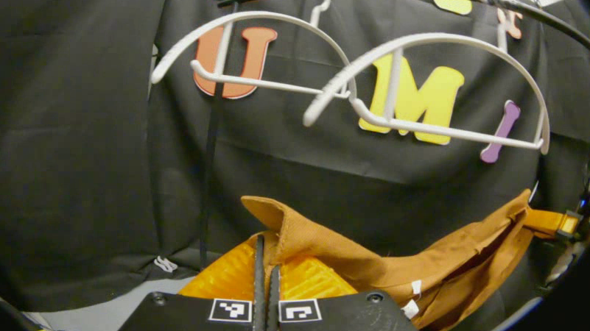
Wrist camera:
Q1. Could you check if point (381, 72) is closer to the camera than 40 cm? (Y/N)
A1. N.

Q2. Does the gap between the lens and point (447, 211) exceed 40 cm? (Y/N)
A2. Y.

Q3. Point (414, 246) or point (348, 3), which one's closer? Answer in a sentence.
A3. I'd say point (348, 3).

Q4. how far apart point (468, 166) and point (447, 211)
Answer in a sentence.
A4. My estimate is 21 cm.

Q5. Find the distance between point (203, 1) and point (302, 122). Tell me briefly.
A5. Close to 64 cm.

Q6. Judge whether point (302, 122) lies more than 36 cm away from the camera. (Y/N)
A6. Y.

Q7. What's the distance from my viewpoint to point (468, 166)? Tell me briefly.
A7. About 70 cm.

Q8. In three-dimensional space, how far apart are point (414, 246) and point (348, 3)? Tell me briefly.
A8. Around 107 cm, point to point.

